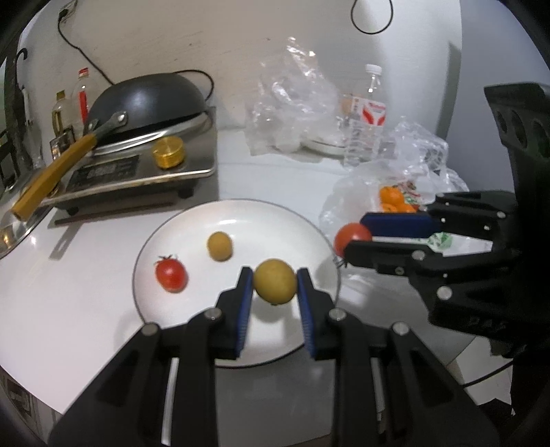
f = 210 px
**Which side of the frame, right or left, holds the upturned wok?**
Left

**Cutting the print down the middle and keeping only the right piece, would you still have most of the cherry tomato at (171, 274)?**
No

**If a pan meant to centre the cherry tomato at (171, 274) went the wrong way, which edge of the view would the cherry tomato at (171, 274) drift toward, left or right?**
Left

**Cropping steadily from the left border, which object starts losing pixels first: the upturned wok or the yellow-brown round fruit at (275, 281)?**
The upturned wok

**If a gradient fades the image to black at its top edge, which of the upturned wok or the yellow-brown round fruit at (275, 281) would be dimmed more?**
The upturned wok

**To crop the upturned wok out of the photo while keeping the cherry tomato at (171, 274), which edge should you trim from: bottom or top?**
Top

